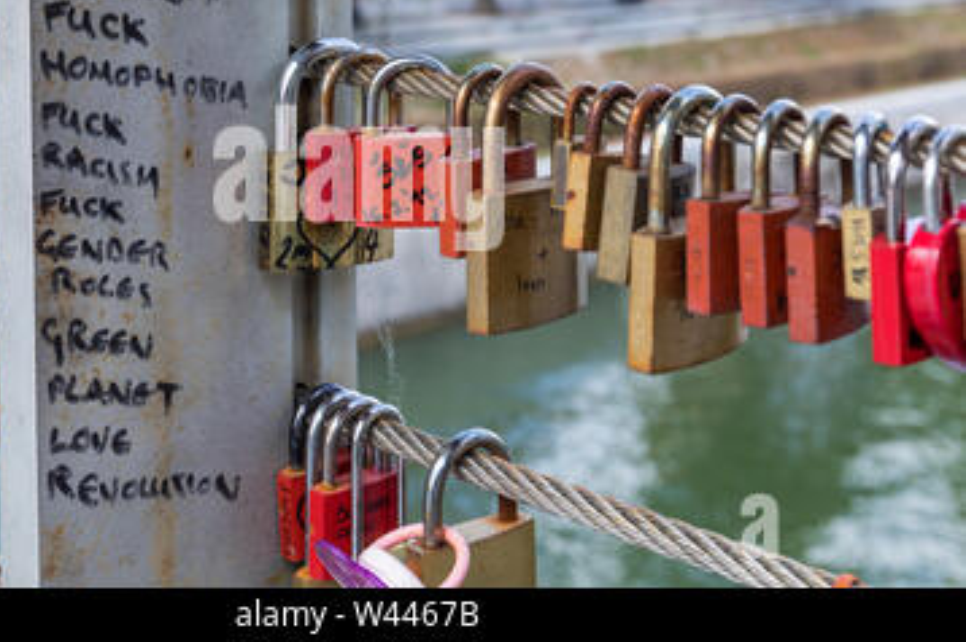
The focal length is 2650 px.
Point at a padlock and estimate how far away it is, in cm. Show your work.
Location: (667, 265)
Opposite edges: (670, 101), (673, 370)
Size in the image = sqrt((673 - 670)^2 + (370 - 101)^2) = 269 px
Physical size ≈ 7.2 cm
Depth = focal length * physical size / size in the image = 2650 * 7.2 / 269 = 70.9 cm
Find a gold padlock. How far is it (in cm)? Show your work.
Location: (516, 233)
Opposite edges: (511, 68), (519, 327)
Size in the image = sqrt((519 - 511)^2 + (327 - 68)^2) = 259 px
Physical size ≈ 7.4 cm
Depth = focal length * physical size / size in the image = 2650 * 7.4 / 259 = 75.7 cm
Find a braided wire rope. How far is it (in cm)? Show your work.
Location: (611, 513)
Opposite edges: (373, 432), (832, 584)
Size in the image = sqrt((832 - 373)^2 + (584 - 432)^2) = 484 px
Physical size ≈ 13.1 cm
Depth = focal length * physical size / size in the image = 2650 * 13.1 / 484 = 71.7 cm
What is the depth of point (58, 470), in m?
0.807
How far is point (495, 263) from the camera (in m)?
0.750
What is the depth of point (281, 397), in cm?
86.7
